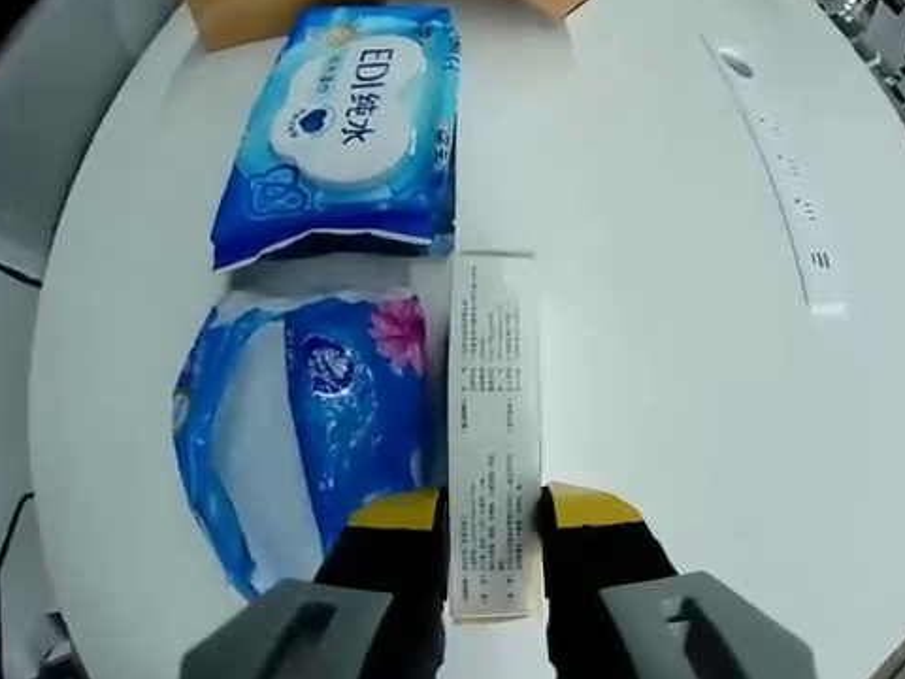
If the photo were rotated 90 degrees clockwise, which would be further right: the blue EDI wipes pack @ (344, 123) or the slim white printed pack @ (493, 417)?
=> the blue EDI wipes pack
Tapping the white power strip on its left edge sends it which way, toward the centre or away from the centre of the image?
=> away from the centre
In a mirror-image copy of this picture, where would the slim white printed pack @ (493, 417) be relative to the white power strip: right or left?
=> right
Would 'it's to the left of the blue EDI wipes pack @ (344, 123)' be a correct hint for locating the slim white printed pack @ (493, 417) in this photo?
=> no
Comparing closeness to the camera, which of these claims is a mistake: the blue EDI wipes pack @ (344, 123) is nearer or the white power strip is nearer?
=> the white power strip is nearer
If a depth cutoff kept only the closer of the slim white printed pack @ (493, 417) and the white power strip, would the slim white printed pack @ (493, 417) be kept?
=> yes
